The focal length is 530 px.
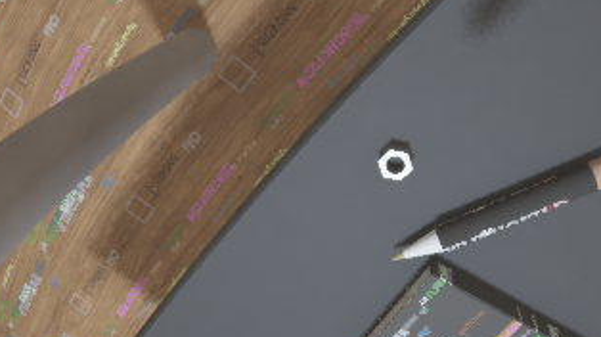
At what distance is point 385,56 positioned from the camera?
0.26 meters

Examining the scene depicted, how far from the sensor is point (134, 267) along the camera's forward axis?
3.959ft

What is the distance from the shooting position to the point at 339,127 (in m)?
0.28

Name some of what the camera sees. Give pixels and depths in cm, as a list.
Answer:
- nut (399,171): 28.3 cm
- marker (515,207): 26.9 cm

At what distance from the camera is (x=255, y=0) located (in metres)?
0.91
